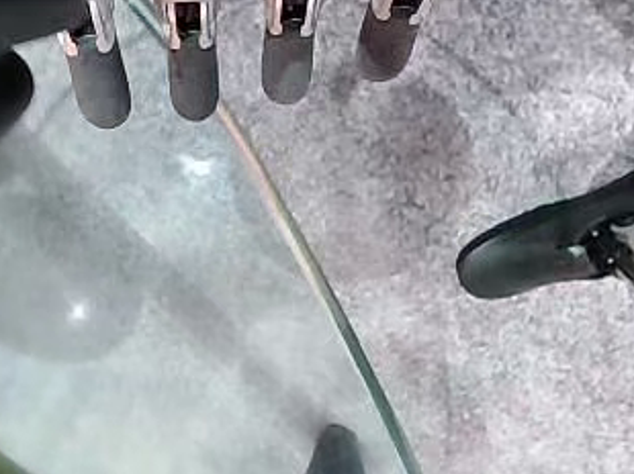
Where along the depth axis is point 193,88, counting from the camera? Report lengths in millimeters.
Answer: Depth: 169 mm.
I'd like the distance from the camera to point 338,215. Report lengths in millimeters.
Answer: Somewhere near 656 mm.
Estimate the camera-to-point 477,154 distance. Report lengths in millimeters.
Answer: That's 627 mm.
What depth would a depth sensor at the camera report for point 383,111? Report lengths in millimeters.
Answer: Close to 608 mm.
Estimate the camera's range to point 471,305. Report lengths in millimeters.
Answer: Around 700 mm.
